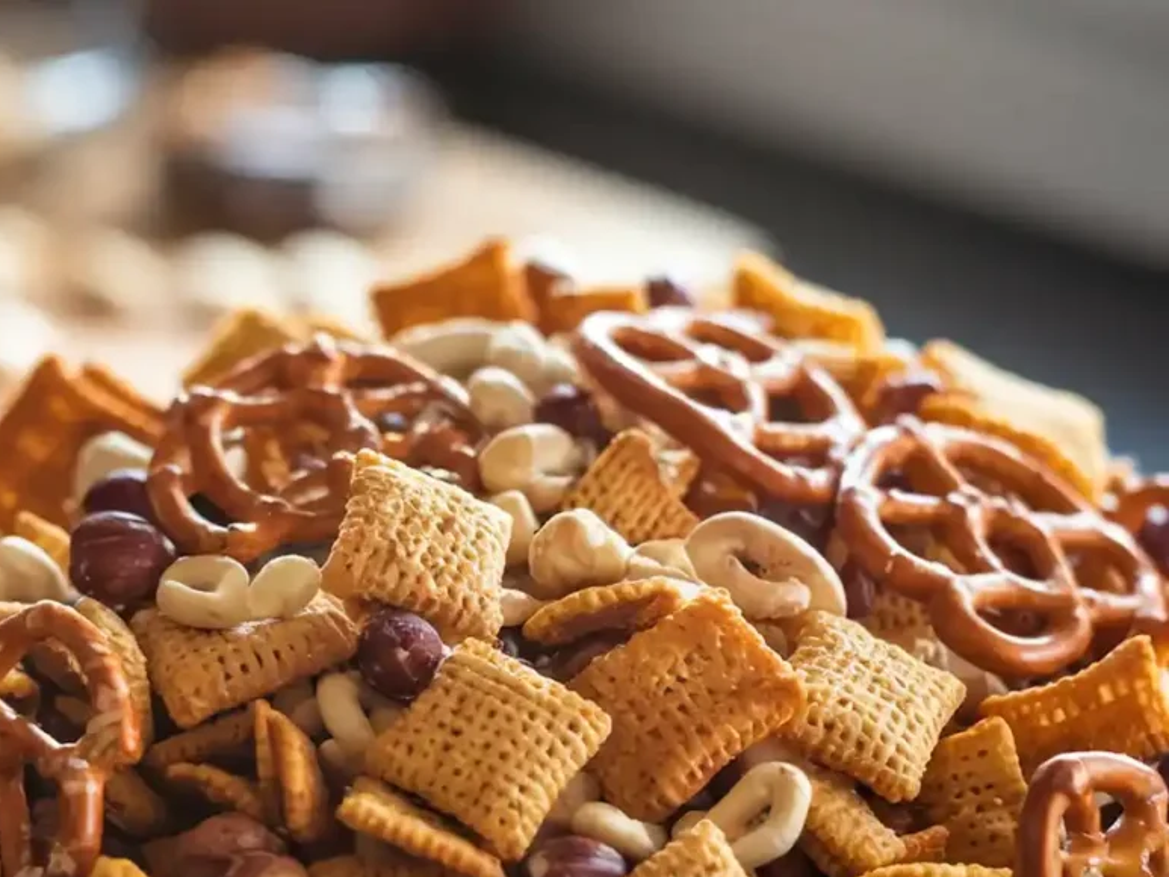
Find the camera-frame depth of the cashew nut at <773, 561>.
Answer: 31.9 cm
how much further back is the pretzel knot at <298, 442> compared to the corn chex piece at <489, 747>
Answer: 4.9 cm
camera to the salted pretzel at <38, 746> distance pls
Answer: 30.3 cm
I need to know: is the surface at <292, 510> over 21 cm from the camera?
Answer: yes
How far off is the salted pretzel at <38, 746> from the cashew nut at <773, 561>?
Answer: 8.1 cm
